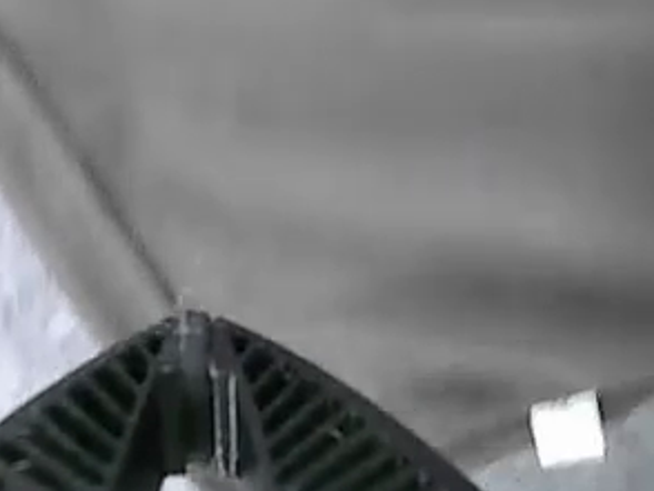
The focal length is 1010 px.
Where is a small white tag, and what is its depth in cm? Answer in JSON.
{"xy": [566, 432], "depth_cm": 23.7}
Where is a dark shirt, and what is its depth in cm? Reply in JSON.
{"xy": [494, 32], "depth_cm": 20.0}
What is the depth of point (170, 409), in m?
0.119
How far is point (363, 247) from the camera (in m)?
0.220
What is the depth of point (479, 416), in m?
0.235
